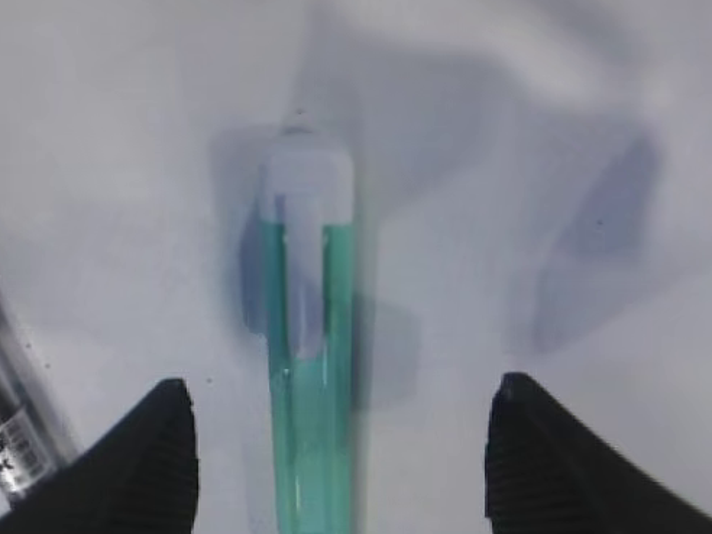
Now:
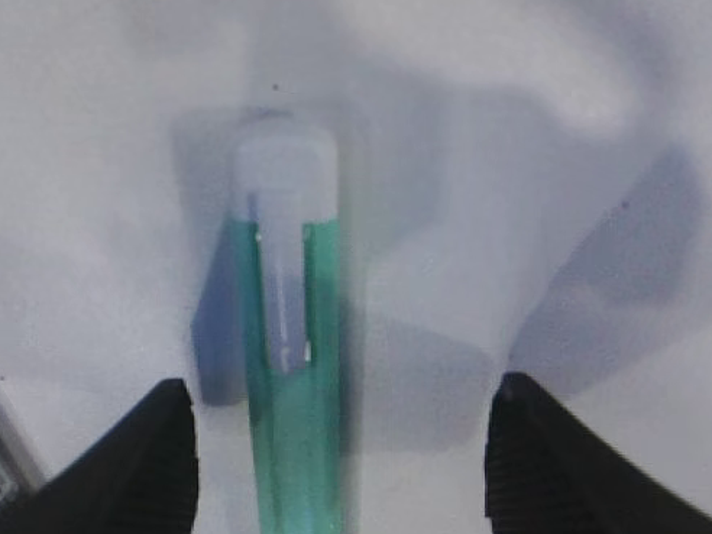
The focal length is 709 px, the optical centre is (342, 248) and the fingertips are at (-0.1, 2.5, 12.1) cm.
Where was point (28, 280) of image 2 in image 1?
[74, 275]
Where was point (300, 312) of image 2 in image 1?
[318, 307]
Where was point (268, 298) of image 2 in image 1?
[291, 292]
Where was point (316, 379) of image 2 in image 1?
[331, 366]
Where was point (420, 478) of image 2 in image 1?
[423, 459]
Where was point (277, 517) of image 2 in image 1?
[292, 495]
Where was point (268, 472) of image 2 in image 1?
[285, 452]
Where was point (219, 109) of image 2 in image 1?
[252, 125]
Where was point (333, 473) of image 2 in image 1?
[344, 453]
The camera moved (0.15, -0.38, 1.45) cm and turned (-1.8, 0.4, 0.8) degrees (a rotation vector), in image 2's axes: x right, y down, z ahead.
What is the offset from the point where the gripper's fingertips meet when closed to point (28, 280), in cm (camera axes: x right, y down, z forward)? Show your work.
In image 1: (74, 275)
Lens distortion: small
Corrected for the turn = (74, 275) rotated by (1.8, -0.4, -0.8) degrees = (69, 257)
Disparity in x = 69 - 28 = 41 px
Pixels from centre = 69 - 342 = -273 px
Depth = (focal length · move right - pixels from centre · move ahead) / disparity = (709 · 0.15 - (-273) · 1.45) / 41 = (106.35 - (-395.85)) / 41 = 502.2 / 41 = 12.2 cm
Right of the camera = (x - centre x) · depth / focal length = (28 - 342) · 12.2 / 709 = -5.4 cm
Down from the camera = (y - centre y) · depth / focal length = (280 - 248) · 12.2 / 709 = 0.6 cm
From the fingertips = (right, down, depth) - fingertips = (-5.4, 0.6, 12.2) - (-0.1, 2.5, 12.1) = (-5.3, -1.9, 0.1) cm
Between the fingers? no
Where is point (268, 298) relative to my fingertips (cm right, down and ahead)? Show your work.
In image 1: (291, 292)
Lens distortion: small
Corrected for the turn = (291, 292) rotated by (1.8, -0.4, -0.8) degrees = (287, 270)
Disparity in y = 270 - 298 = -28 px
Pixels from centre = 270 - 248 = 22 px
Depth = (focal length · move down - pixels from centre · move ahead) / disparity = (709 · (-0.38) - 22 · 1.45) / (-28) = (-269.42 - 31.9) / (-28) = -301.32 / (-28) = 10.8 cm
Right of the camera = (x - centre x) · depth / focal length = (268 - 342) · 10.8 / 709 = -1.1 cm
Down from the camera = (y - centre y) · depth / focal length = (298 - 248) · 10.8 / 709 = 0.8 cm
From the fingertips = (right, down, depth) - fingertips = (-1.1, 0.8, 10.8) - (-0.1, 2.5, 12.1) = (-1.0, -1.7, -1.3) cm
Between the fingers? no
